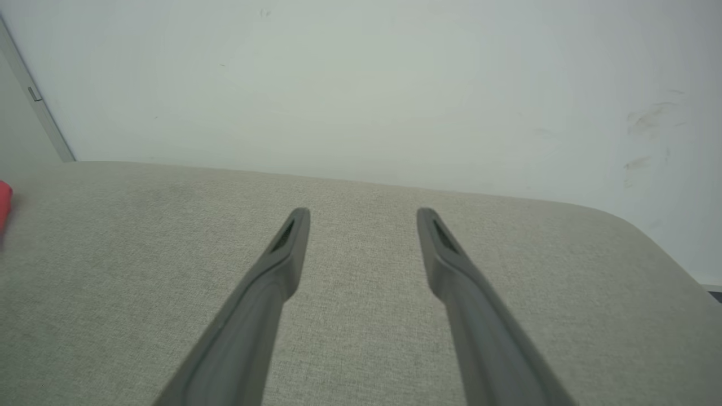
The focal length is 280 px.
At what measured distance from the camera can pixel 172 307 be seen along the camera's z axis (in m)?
0.237

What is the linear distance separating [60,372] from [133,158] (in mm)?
690

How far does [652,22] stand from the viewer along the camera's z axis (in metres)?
0.420

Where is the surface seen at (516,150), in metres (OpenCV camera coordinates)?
(0.318, -0.100, 0.554)

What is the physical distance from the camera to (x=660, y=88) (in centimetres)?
46.5

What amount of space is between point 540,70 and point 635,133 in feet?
0.764

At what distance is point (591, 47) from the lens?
1.481 ft

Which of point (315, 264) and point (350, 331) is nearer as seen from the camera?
point (350, 331)

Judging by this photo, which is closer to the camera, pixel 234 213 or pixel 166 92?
pixel 234 213

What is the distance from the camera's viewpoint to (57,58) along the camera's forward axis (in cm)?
60.2

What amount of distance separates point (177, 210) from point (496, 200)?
1.507 ft

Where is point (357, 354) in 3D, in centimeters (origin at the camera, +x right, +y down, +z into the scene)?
(-0.2, 11.8, 20.8)

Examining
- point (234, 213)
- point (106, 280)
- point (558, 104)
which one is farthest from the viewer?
point (558, 104)

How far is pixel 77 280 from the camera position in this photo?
0.843 feet

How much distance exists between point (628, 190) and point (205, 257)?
2.570 feet

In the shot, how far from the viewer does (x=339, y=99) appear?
556 millimetres

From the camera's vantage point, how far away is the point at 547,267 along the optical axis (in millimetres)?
296

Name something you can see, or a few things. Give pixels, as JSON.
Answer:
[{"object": "garment", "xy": [4, 206]}]
